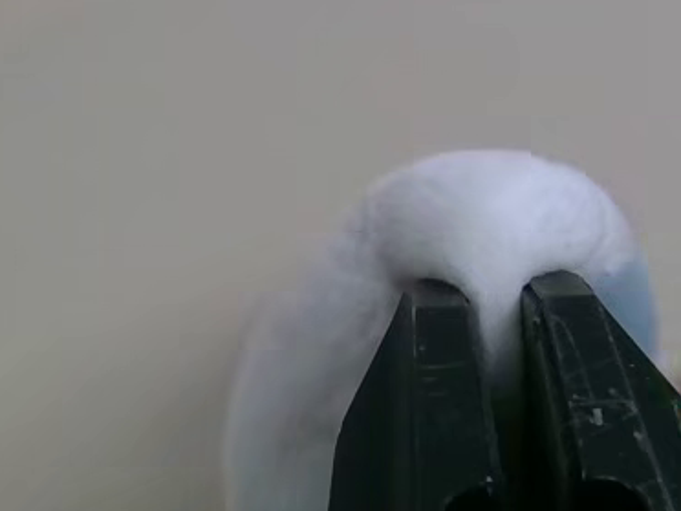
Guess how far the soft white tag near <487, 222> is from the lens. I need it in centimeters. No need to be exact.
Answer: 9 cm
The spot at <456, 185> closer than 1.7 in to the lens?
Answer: nope
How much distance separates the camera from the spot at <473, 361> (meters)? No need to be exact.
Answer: 0.07 m
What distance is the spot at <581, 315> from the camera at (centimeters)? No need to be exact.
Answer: 8 cm
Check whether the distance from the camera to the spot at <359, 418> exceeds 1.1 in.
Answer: yep
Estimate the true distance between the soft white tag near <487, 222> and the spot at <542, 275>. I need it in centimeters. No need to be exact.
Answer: 1 cm
